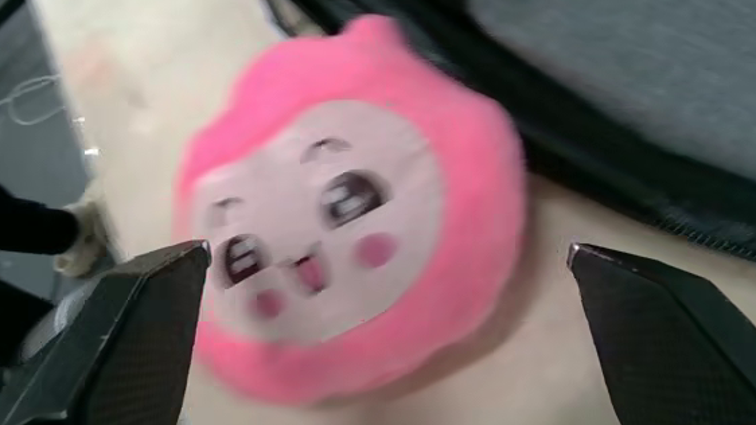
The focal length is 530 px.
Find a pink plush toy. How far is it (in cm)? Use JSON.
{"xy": [353, 192], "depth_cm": 12.6}
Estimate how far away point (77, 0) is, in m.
0.262
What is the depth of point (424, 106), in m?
0.127
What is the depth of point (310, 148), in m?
0.134
